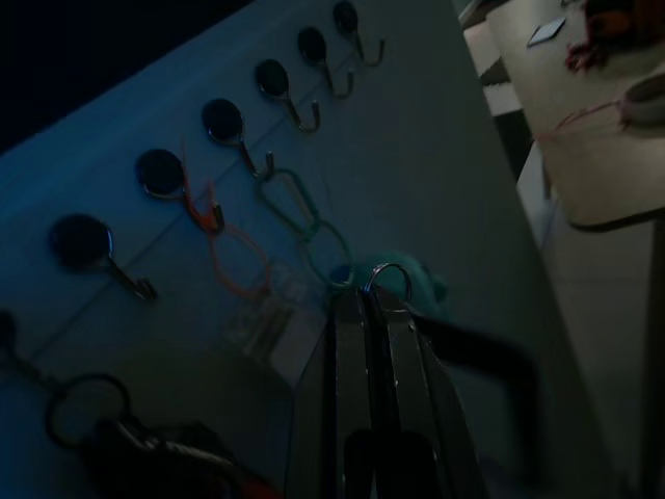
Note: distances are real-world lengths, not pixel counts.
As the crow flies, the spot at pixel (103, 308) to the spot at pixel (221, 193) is 65 mm.
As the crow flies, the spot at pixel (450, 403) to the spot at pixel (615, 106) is 717 mm.
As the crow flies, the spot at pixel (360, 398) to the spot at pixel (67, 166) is 125 mm.
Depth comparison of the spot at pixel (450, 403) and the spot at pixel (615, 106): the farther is the spot at pixel (615, 106).
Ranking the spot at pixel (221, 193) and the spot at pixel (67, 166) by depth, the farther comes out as the spot at pixel (221, 193).
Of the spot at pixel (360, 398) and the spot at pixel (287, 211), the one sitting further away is the spot at pixel (287, 211).
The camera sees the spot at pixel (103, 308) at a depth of 142 mm.
